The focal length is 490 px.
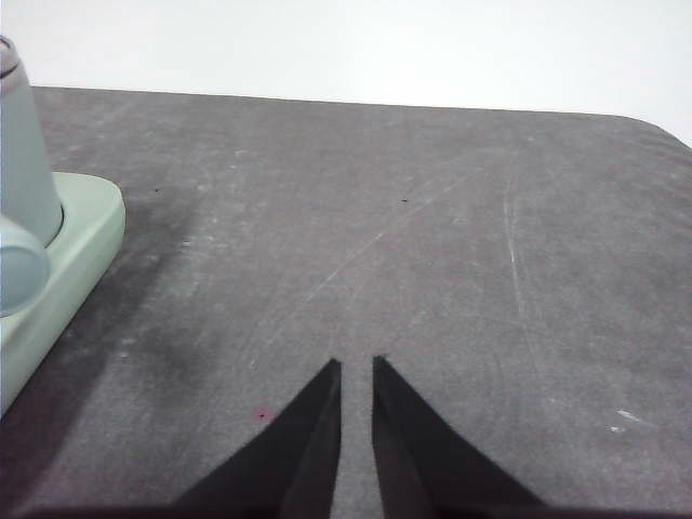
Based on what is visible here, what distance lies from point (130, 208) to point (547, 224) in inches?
14.01

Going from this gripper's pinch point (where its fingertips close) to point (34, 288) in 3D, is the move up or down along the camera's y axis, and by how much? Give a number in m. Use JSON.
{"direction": "up", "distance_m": 0.020}

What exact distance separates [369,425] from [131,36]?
24.22 inches

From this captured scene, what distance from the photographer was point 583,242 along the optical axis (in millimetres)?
406

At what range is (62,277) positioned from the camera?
9.76 inches

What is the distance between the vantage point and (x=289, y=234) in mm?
390

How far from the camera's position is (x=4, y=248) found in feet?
0.499

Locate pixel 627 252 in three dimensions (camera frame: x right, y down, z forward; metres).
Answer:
(0.221, -0.005, 0.397)

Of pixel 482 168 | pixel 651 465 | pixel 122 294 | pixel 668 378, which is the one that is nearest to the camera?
pixel 651 465

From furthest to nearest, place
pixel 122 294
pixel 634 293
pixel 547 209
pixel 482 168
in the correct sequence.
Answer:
pixel 482 168, pixel 547 209, pixel 634 293, pixel 122 294

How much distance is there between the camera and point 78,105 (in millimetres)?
603

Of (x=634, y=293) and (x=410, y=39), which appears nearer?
(x=634, y=293)

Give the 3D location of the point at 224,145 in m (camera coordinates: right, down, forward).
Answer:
(-0.141, -0.122, 0.530)

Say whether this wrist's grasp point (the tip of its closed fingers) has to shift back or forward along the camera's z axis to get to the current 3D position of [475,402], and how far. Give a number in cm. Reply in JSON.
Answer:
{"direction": "forward", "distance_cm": 13.8}

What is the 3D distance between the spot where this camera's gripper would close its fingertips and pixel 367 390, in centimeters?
14.1

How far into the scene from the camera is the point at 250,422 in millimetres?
243

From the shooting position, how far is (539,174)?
0.517m

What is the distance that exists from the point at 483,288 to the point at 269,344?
0.513 feet

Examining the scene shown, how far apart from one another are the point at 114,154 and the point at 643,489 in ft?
1.668

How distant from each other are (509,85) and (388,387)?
25.50 inches

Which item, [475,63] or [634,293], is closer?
[634,293]

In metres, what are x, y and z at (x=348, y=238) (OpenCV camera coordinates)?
(-0.005, -0.016, 0.389)

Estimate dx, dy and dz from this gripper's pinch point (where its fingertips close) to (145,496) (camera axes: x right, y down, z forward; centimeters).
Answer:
(-9.0, 7.2, 8.6)

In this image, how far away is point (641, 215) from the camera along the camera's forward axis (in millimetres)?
452

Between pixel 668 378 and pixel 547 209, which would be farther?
pixel 547 209

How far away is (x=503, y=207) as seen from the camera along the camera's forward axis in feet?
1.476
